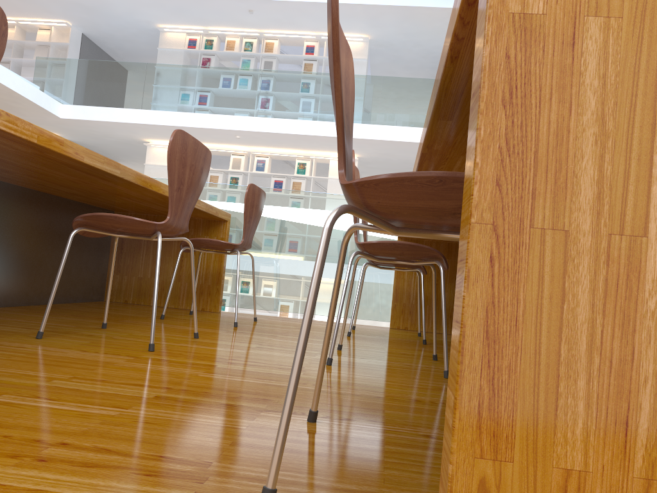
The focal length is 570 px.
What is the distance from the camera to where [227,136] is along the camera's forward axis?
29.3 ft

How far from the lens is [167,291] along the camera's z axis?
11.4 feet

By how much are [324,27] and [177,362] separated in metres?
8.70

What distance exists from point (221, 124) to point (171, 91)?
3.32ft

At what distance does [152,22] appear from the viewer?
384 inches

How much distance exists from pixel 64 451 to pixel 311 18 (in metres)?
9.13

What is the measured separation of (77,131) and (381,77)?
520cm

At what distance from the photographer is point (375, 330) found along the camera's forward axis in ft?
10.5

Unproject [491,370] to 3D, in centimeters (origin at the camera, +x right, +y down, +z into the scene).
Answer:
(11, 8, 37)

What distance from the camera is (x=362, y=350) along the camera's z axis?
2.23 meters

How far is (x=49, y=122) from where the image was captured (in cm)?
915

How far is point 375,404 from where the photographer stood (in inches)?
49.3

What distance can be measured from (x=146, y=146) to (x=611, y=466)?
10661 millimetres

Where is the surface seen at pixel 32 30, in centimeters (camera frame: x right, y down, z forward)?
(-545, -398, 1048)

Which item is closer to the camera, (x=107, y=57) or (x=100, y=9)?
(x=100, y=9)

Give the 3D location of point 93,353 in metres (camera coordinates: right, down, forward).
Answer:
(-0.65, 0.30, 1.57)

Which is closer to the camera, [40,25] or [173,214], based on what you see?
[173,214]

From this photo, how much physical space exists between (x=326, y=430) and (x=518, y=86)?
771 mm

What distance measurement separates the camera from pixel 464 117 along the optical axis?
0.96m

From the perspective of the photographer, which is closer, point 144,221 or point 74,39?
point 144,221

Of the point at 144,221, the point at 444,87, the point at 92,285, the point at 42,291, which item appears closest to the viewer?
the point at 444,87

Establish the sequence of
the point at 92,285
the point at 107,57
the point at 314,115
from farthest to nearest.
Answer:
the point at 107,57
the point at 314,115
the point at 92,285

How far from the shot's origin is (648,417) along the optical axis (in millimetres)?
355
